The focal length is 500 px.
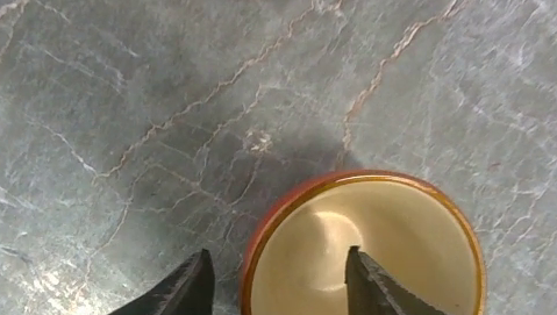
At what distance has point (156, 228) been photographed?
0.170m

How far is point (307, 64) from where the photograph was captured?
0.570 feet

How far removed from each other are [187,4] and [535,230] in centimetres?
15.2

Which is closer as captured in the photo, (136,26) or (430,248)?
(430,248)

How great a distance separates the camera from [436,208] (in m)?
0.132

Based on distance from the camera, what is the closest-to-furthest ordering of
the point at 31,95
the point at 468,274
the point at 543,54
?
the point at 468,274
the point at 31,95
the point at 543,54

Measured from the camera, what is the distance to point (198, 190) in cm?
17.1

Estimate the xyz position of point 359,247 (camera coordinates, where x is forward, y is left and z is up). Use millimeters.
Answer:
(163, -27, -30)

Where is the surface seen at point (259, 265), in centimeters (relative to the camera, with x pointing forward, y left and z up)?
(13.2, 0.5, -2.9)

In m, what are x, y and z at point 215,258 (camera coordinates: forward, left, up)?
(0.173, 0.022, -0.035)

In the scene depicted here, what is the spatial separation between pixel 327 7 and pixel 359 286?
0.316 feet

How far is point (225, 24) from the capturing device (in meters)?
0.169

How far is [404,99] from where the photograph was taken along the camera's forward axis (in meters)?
0.179

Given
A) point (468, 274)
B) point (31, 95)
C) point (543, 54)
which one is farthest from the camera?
point (543, 54)

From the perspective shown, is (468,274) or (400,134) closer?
(468,274)

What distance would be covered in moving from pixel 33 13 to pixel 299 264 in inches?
4.51

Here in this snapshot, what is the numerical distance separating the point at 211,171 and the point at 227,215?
0.64 inches

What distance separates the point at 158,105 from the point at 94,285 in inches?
2.55

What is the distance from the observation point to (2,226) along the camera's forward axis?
16.3 centimetres

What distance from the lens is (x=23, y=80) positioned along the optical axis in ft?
0.529

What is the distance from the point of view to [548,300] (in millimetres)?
193

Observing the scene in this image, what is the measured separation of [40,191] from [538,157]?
0.584 ft

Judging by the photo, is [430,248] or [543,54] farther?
[543,54]
